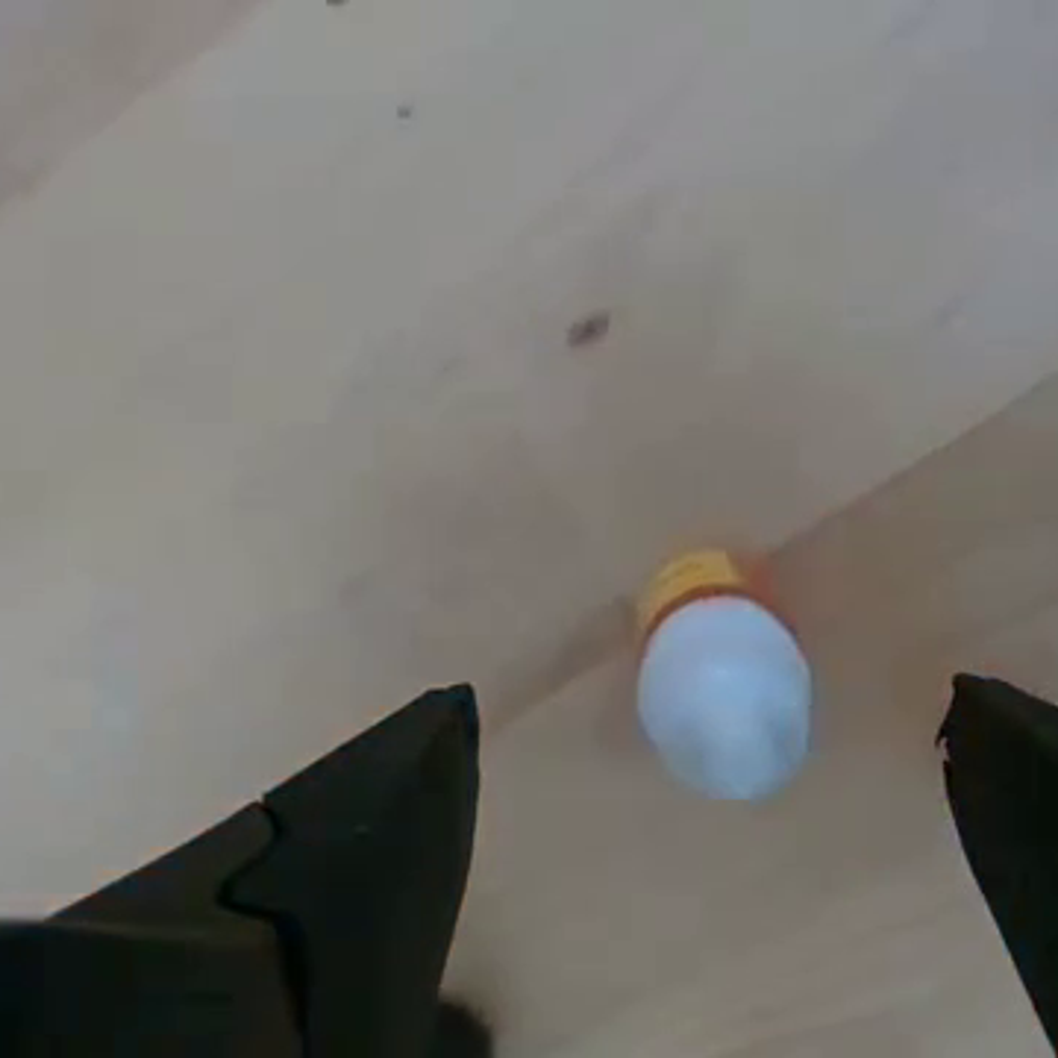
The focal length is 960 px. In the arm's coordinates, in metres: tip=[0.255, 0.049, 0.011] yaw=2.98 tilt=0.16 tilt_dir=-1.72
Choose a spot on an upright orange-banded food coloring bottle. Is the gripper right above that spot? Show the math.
Upright orange-banded food coloring bottle: at (715, 683)
Spot straight below the gripper: (704, 704)
Gap right in the picture ≈ -0.002 m
Gap up in the picture ≈ 0.011 m
Picture right, in the arm's axes = (cos(yaw), sin(yaw)) = (cos(2.98), sin(2.98)) = (-0.987, 0.161)
Picture up, in the arm's axes = (-sin(yaw), cos(yaw)) = (-0.161, -0.987)
Move = gap right · picture right + gap up · picture up = -0.002 · (-0.987, 0.161) + 0.011 · (-0.161, -0.987) = (0.000, -0.011) m
New position = tip + move = (0.255, 0.049) + (0.000, -0.011) = (0.255, 0.038) m
Length of the move = √(0.000² + (-0.011)²) = 0.011 m
Lined up (within 0.02 m)? 0.011 < 0.02, so yes
